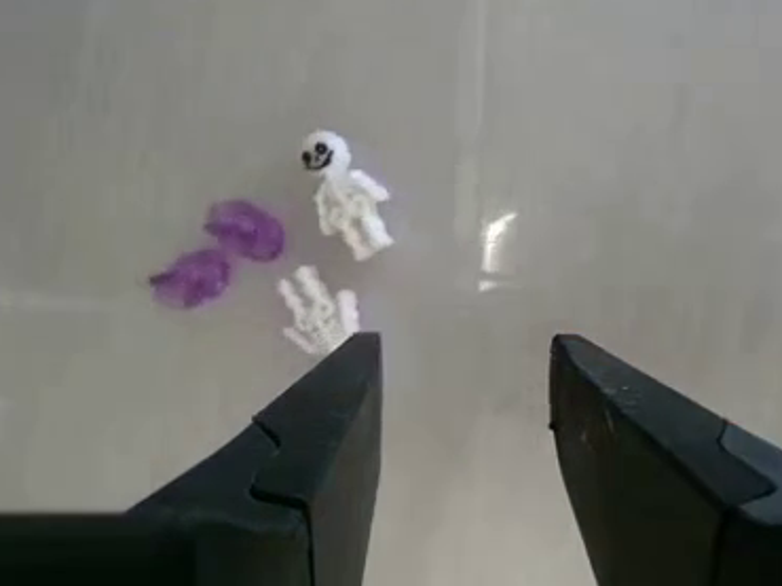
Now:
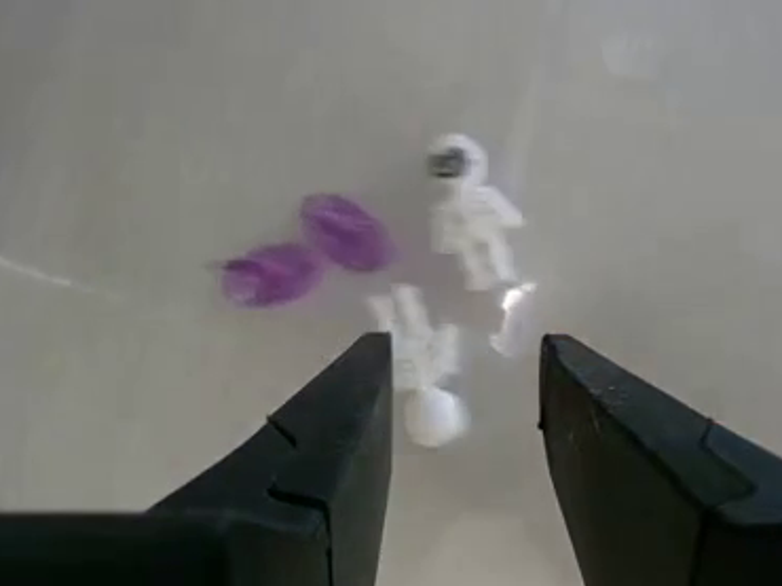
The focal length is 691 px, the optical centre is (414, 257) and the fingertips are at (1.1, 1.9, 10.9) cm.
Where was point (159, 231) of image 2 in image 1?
[94, 257]
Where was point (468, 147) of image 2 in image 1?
[330, 140]
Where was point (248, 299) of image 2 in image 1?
[180, 302]
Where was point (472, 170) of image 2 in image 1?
[337, 158]
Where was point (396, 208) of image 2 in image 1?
[284, 202]
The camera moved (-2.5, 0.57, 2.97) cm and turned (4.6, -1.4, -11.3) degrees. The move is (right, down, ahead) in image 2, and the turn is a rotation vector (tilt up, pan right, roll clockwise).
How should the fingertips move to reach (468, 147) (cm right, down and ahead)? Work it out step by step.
Same point in image 1: (330, 140)
Lens distortion: small
Without the rotation = (330, 140) rotated by (-4.6, 1.4, 11.3) degrees = (367, 184)
Disparity in x = 367 − 468 = -101 px
Pixels from centre = 367 − 414 = -47 px
Depth = (focal length × move right − pixels from centre × move ahead) / disparity = (691 × (-2.5) − (-47) × 2.97) / (-101) = (-1727.5 − (-139.59)) / (-101) = -1587.91 / (-101) = 15.7 cm
Right of the camera = (x − centre x) × depth / focal length = (468 − 414) × 15.7 / 691 = 1.2 cm
Down from the camera = (y − centre y) × depth / focal length = (147 − 257) × 15.7 / 691 = -2.5 cm
Offset = (right, down, depth) − fingertips = (1.2, -2.5, 15.7) − (1.1, 1.9, 10.9) = (0.1, -4.4, 4.8) cm
Between the fingers? no
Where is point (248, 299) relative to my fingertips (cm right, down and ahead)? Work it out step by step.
Same point in image 1: (180, 302)
Lens distortion: small
Without the rotation = (180, 302) rotated by (-4.6, 1.4, 11.3) degrees = (188, 312)
Disparity in x = 188 − 248 = -60 px
Pixels from centre = 188 − 414 = -226 px
Depth = (focal length × move right − pixels from centre × move ahead) / disparity = (691 × (-2.5) − (-226) × 2.97) / (-60) = (-1727.5 − (-671.22)) / (-60) = -1056.28 / (-60) = 17.6 cm
Right of the camera = (x − centre x) × depth / focal length = (248 − 414) × 17.6 / 691 = -4.2 cm
Down from the camera = (y − centre y) × depth / focal length = (299 − 257) × 17.6 / 691 = 1.1 cm
Offset = (right, down, depth) − fingertips = (-4.2, 1.1, 17.6) − (1.1, 1.9, 10.9) = (-5.3, -0.8, 6.7) cm
Between the fingers? no
